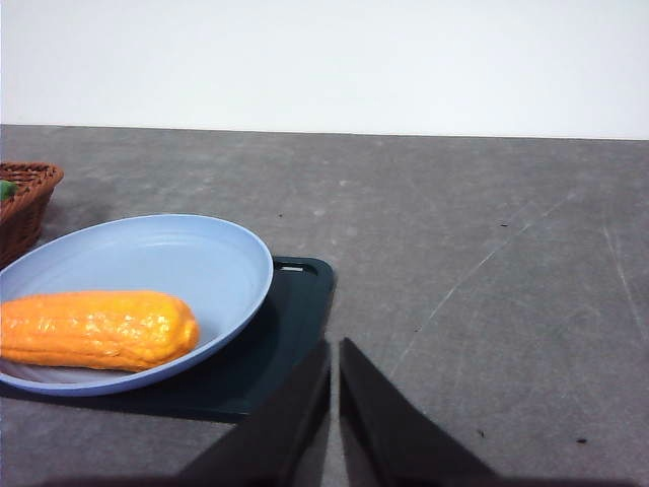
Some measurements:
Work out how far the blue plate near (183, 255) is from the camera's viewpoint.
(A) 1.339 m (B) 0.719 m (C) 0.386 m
(C) 0.386 m
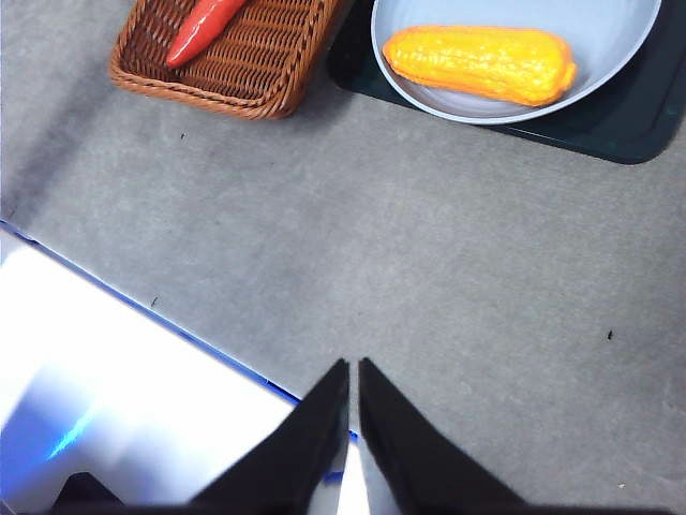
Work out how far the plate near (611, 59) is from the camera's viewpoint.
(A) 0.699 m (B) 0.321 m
(B) 0.321 m
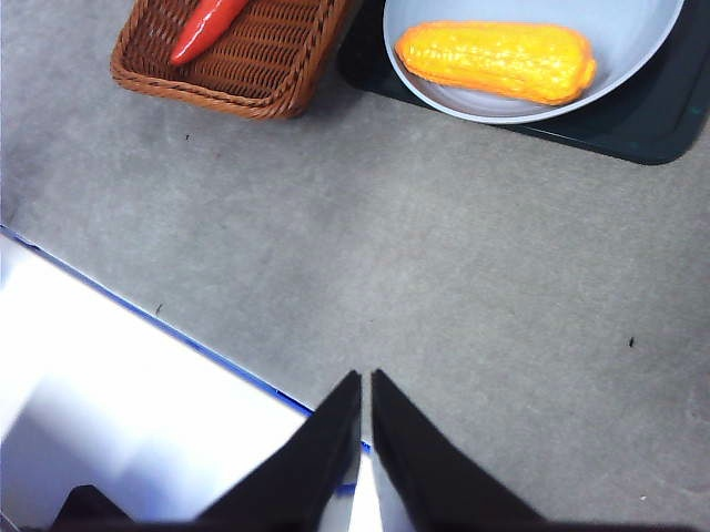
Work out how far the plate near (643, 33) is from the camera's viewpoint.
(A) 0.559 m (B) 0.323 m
(B) 0.323 m
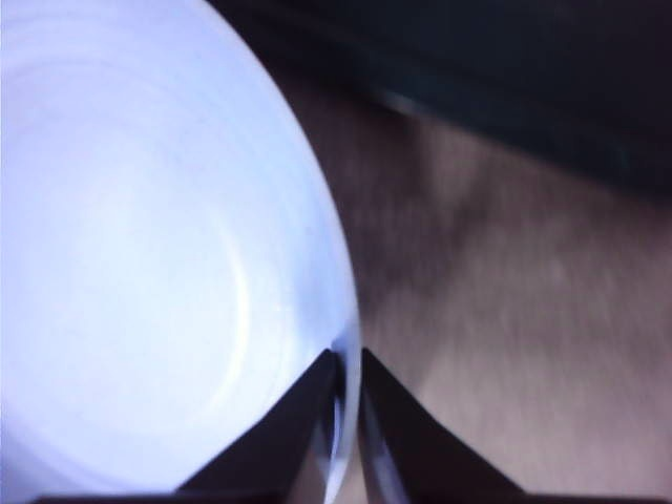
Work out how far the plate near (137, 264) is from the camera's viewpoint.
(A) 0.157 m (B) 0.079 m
(A) 0.157 m
